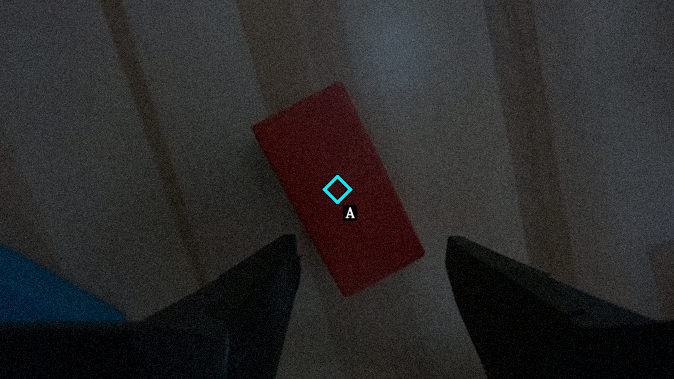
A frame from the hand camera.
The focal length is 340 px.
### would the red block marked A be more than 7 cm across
No.

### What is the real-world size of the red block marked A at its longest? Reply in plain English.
I'd say 5.9 cm.

